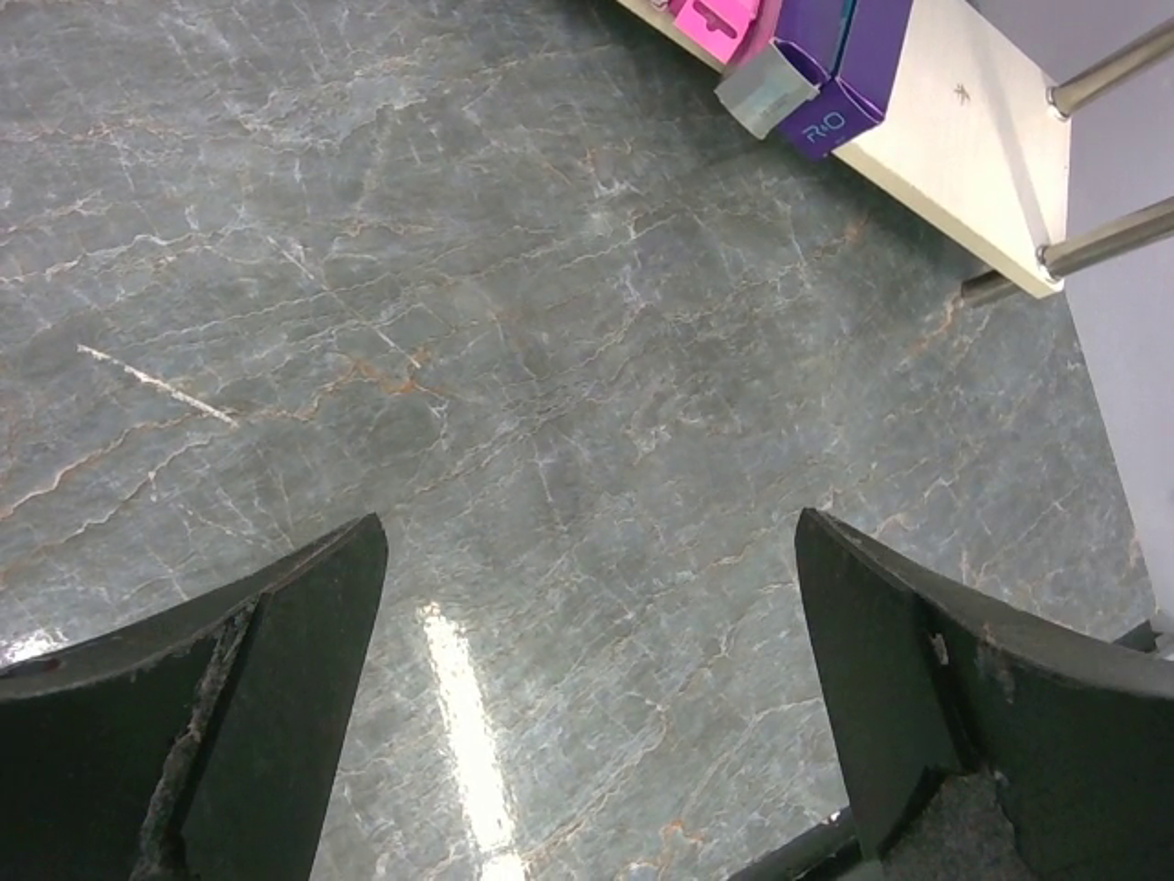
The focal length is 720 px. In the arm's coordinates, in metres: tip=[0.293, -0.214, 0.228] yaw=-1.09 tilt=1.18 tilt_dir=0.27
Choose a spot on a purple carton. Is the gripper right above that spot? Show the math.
Purple carton: pixel (850, 105)
Where the gripper would land: (382, 587)
Offset right in the image ≈ 0.205 m
Offset up in the image ≈ 0.255 m
Image right, in the arm's axes = (cos(yaw), sin(yaw)) = (cos(-1.09), sin(-1.09)) = (0.462, -0.887)
Image up, in the arm's axes = (-sin(yaw), cos(yaw)) = (0.887, 0.462)
Move = offset right * image right + offset up * image up = 0.205 * (0.462, -0.887) + 0.255 * (0.887, 0.462) = (0.321, -0.064) m
Target = tip + move = (0.293, -0.214) + (0.321, -0.064) = (0.614, -0.278) m
Length of the move = sqrt(0.321^2 + (-0.064)^2) = 0.327 m
Lined up (within 0.02 m)? 0.327 >= 0.02, so no
